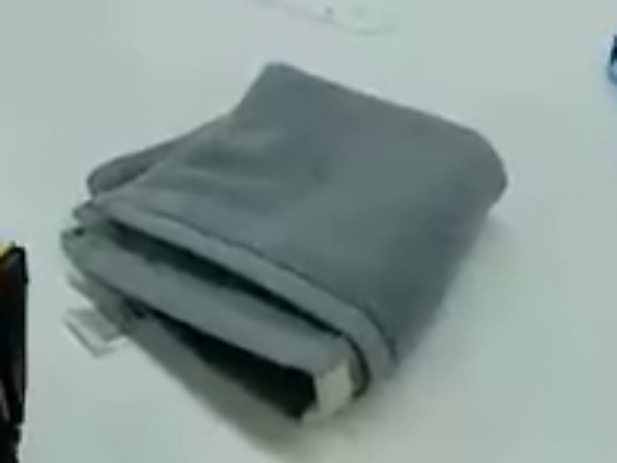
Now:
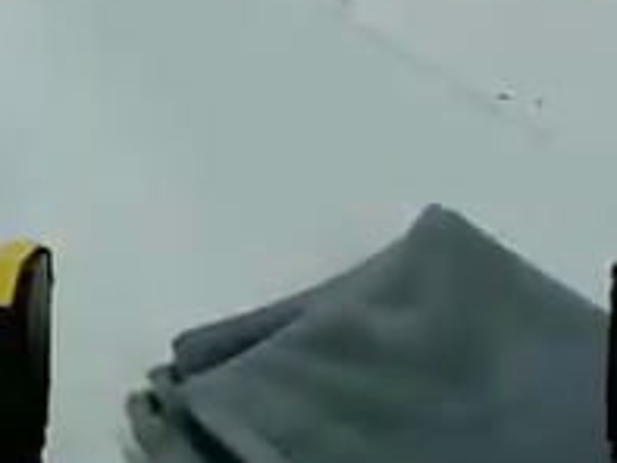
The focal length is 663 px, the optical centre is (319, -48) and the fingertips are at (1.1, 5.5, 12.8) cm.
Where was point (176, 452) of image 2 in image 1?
[104, 252]
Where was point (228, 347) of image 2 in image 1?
[131, 172]
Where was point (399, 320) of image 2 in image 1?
[258, 137]
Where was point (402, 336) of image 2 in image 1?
[263, 146]
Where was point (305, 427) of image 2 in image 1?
[201, 208]
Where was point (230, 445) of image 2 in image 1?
[144, 229]
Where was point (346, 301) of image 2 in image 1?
[216, 132]
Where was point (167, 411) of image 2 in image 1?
[91, 228]
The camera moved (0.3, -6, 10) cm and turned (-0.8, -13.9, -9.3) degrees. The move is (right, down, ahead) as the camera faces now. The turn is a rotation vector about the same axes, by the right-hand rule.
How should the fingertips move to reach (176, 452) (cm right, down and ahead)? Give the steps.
Match in image 1: (104, 252)
Lens distortion: too large to triangulate
Depth by eye ≈ 18.8 cm
Right of the camera ≈ -5.2 cm
Down from the camera ≈ 18.4 cm
From the fingertips = (right, down, depth) − fingertips = (-5.2, 18.4, 18.8) − (1.1, 5.5, 12.8) = (-6.3, 12.9, 6.0) cm
Would closing now pinch that exact spot? no
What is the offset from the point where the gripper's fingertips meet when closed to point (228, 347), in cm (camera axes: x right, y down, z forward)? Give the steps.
Match in image 1: (131, 172)
Lens distortion: too large to triangulate
Depth by eye ≈ 22.7 cm
Right of the camera ≈ -3.6 cm
Down from the camera ≈ 15.7 cm
From the fingertips = (right, down, depth) − fingertips = (-3.6, 15.7, 22.7) − (1.1, 5.5, 12.8) = (-4.7, 10.2, 9.9) cm
Would closing now pinch that exact spot? no
